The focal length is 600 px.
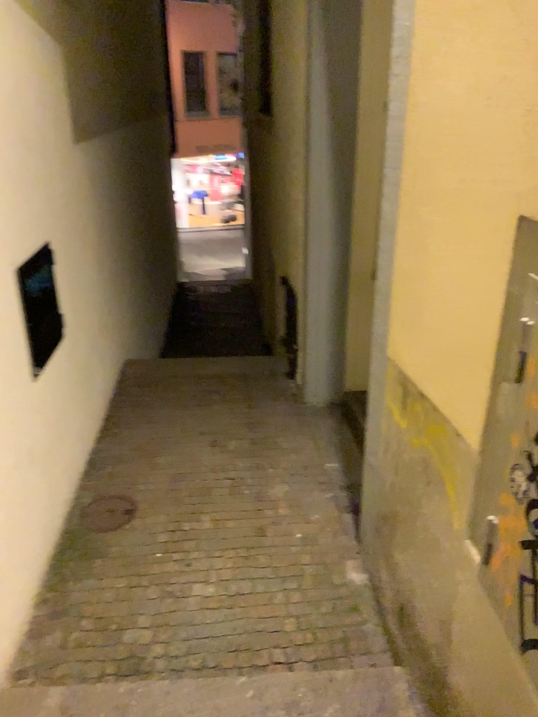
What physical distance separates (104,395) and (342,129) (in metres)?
2.20

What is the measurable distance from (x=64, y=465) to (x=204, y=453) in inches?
35.1

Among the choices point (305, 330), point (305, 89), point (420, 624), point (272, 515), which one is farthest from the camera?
point (305, 330)

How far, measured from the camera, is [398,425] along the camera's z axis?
213 cm

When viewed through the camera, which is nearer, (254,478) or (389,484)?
(389,484)

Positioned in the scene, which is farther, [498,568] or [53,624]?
[53,624]

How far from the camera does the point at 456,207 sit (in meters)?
1.49

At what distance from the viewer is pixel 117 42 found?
4586 millimetres

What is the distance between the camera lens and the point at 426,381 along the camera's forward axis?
1795mm

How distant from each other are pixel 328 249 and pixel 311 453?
127 centimetres

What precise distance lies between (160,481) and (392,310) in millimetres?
1759

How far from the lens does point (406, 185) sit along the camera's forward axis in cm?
196

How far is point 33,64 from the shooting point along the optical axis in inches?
100

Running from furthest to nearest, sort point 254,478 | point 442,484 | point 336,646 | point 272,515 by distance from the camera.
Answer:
point 254,478 → point 272,515 → point 336,646 → point 442,484

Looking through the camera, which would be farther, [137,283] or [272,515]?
[137,283]

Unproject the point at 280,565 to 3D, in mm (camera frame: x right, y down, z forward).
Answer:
(56, 967, 2686)

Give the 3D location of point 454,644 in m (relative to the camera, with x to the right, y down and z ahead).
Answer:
(0.51, 0.80, 1.63)

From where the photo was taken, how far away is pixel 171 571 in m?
2.66

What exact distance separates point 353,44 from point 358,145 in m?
0.52

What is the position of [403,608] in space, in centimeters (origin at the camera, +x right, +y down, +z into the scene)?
(49, 93, 215)

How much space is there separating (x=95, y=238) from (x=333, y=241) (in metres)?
1.48

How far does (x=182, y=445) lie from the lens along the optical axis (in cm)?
365

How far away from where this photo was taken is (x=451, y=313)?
1572 millimetres
